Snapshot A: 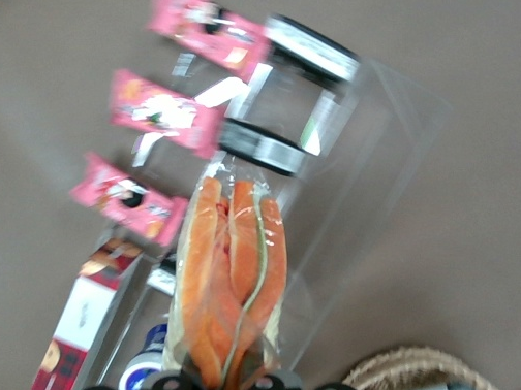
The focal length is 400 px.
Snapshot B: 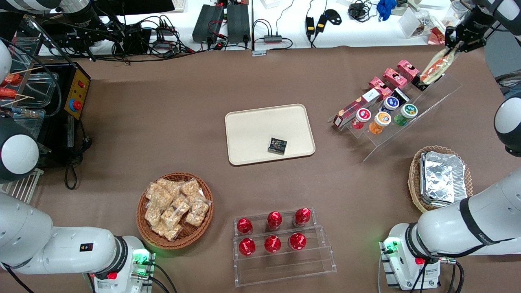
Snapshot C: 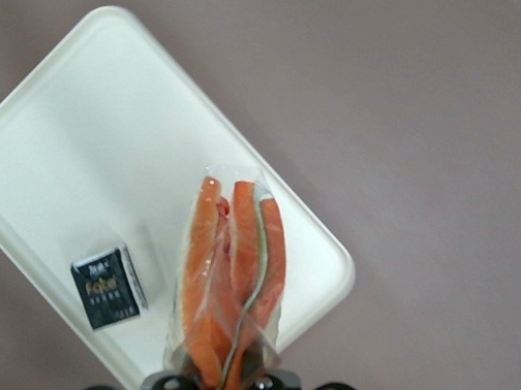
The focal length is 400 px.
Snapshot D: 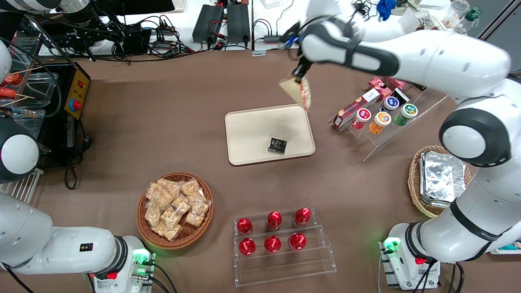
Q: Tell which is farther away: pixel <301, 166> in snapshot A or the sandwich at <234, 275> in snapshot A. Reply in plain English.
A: Pixel <301, 166> in snapshot A, it's more distant.
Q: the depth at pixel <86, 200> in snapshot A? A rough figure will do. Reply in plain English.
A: It's roughly 42cm from the lens.
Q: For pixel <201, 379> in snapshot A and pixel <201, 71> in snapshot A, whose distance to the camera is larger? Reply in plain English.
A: Pixel <201, 71> in snapshot A lies farther out.
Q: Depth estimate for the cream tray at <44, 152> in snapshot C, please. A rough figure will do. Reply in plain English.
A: Roughly 42cm.
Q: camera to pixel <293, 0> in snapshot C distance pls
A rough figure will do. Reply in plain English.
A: That's 41cm.
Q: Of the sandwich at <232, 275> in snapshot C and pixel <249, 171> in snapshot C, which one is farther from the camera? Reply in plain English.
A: The more distant is pixel <249, 171> in snapshot C.
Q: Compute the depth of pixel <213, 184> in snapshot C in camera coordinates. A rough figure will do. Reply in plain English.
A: 18cm.
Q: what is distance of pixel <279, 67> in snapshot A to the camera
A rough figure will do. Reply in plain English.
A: About 46cm from the camera.
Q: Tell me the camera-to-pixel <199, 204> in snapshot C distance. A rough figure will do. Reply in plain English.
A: Pixel <199, 204> in snapshot C sits about 17cm away.
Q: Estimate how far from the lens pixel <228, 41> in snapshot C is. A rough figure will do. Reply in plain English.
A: Roughly 41cm.
